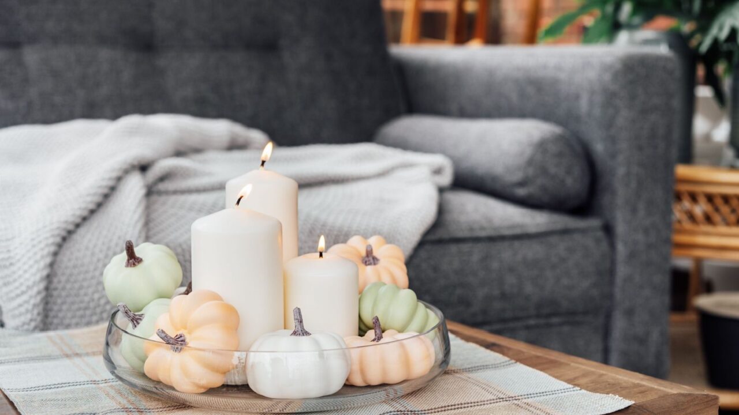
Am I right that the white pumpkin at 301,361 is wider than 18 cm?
No
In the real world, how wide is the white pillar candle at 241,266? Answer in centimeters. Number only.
7.2
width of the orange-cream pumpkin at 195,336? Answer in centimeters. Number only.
7.6
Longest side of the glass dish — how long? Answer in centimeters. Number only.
24.7
